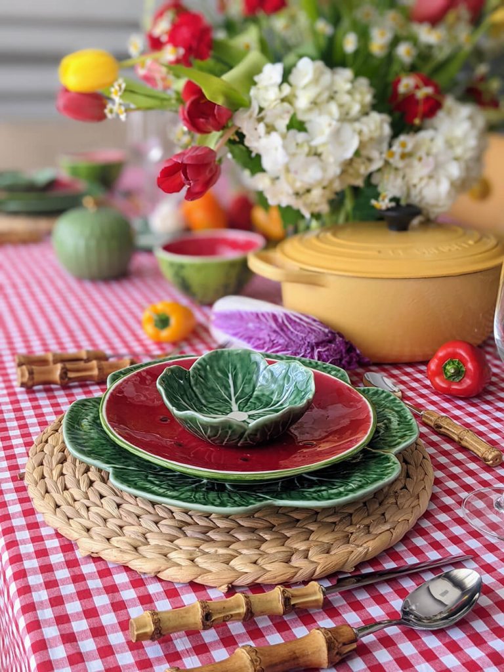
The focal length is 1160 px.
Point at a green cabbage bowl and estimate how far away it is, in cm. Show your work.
Position in the image: (237, 396)
Edge pixels: (162, 396), (312, 396)
Apparent size = 312 - 162 = 150 px
Physical size ≈ 14.5 cm
Distance from the camera = focal length · physical size / apparent size = 1160 · 14.5 / 150 = 112.1 cm
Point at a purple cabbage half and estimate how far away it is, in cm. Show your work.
Position in the image: (280, 332)
Edge pixels: (212, 312), (367, 360)
Apparent size = √((367 - 212)² + (360 - 312)²) = 162 px
Physical size ≈ 19.2 cm
Distance from the camera = focal length · physical size / apparent size = 1160 · 19.2 / 162 = 137.5 cm
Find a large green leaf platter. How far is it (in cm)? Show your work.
Position in the image: (249, 496)
Edge pixels: (74, 455), (399, 464)
Apparent size = √((399 - 74)² + (464 - 455)²) = 325 px
Physical size ≈ 28.2 cm
Distance from the camera = focal length · physical size / apparent size = 1160 · 28.2 / 325 = 100.7 cm
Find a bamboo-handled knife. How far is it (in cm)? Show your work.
Position in the image: (264, 604)
Edge pixels: (130, 630), (471, 558)
Apparent size = √((471 - 130)² + (630 - 558)²) = 349 px
Physical size ≈ 27.0 cm
Distance from the camera = focal length · physical size / apparent size = 1160 · 27.0 / 349 = 89.7 cm
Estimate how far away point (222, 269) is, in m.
1.582
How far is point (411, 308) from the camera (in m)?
1.326
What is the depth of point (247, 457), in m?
1.037
